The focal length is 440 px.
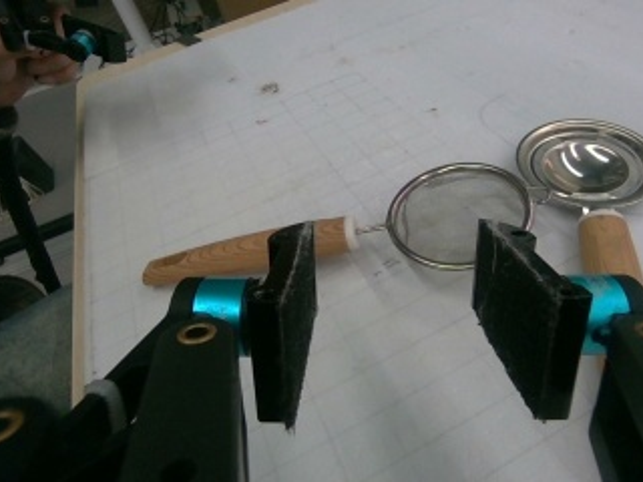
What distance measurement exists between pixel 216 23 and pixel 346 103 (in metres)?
2.127

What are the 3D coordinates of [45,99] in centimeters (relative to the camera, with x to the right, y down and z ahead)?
(-138.8, -71.4, 228.4)

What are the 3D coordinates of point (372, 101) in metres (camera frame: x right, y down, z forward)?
(0.041, -0.110, 0.341)

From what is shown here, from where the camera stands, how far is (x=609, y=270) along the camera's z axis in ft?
0.558

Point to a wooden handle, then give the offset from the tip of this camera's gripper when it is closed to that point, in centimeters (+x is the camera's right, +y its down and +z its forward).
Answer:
(248, 250), offset (-5.4, -0.4, 11.6)

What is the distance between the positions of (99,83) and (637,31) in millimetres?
527

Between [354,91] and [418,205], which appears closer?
[418,205]

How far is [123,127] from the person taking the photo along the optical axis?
1.341ft

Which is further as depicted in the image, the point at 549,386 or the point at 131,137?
the point at 131,137

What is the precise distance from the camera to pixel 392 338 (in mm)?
195

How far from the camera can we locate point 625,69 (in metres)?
0.292

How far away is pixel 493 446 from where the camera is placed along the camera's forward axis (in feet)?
0.506

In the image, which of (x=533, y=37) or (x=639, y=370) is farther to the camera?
(x=533, y=37)

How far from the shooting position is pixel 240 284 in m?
0.083

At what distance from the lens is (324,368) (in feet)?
0.635

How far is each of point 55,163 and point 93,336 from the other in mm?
1825

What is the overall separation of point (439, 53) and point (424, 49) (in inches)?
0.68

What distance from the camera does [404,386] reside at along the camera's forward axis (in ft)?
0.585
